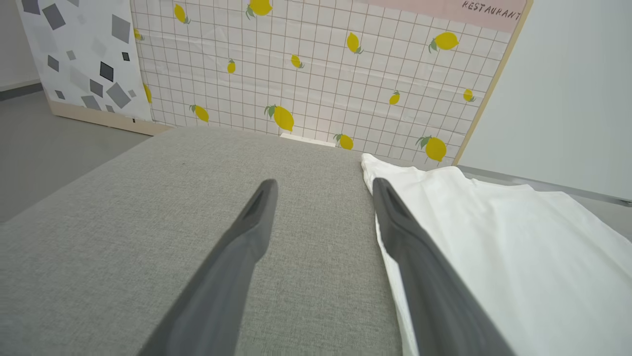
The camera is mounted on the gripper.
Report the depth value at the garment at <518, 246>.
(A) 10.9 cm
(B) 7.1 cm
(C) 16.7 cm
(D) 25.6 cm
(D)

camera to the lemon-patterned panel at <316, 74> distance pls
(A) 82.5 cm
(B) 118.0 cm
(A)

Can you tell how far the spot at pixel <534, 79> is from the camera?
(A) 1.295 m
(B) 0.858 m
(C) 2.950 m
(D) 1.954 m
(B)

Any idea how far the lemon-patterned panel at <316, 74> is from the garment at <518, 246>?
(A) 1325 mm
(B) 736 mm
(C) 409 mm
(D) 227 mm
(B)

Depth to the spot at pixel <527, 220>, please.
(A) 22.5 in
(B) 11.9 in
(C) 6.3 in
(B)

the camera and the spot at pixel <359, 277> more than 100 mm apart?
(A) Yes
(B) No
(A)

